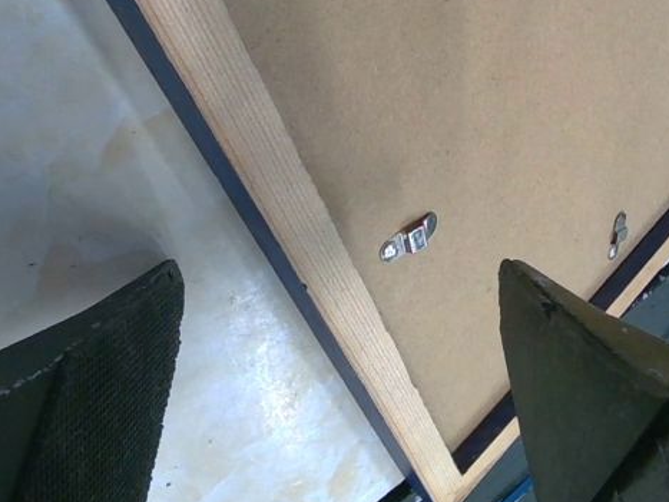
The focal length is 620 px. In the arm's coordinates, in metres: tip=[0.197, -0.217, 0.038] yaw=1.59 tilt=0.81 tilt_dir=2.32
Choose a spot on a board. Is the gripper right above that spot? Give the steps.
Board: pixel (502, 42)
Where the gripper would land: (303, 253)
Offset right in the picture ≈ 0.080 m
Offset up in the picture ≈ 0.047 m
Picture right, in the arm's axes = (cos(yaw), sin(yaw)) = (cos(1.59), sin(1.59)) = (-0.019, 1.000)
Picture up, in the arm's axes = (-sin(yaw), cos(yaw)) = (-1.000, -0.019)
Move = offset right × picture right + offset up × picture up = 0.080 × (-0.019, 1.000) + 0.047 × (-1.000, -0.019) = (-0.049, 0.079) m
Goal = tip + move = (0.197, -0.217) + (-0.049, 0.079) = (0.148, -0.138) m
Distance to move = √((-0.049)² + 0.079²) = 0.093 m
Lined up (within 0.02 m)? 0.093 ≥ 0.02, so no
